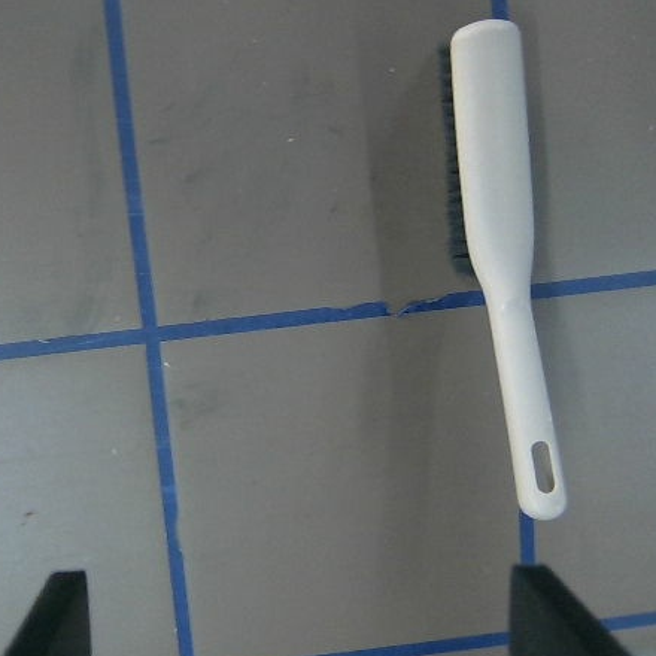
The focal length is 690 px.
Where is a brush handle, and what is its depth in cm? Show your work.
Location: (485, 48)
Edge pixels: (481, 21), (530, 515)
Size in pixels = sqrt((530 - 481)^2 + (515 - 21)^2) = 496 px
True size ≈ 26.9 cm
Distance from the camera = focal length * true size / size in pixels = 690 * 26.9 / 496 = 37.4 cm
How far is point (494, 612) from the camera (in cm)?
47.6
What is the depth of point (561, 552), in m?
0.471
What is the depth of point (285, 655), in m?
0.475
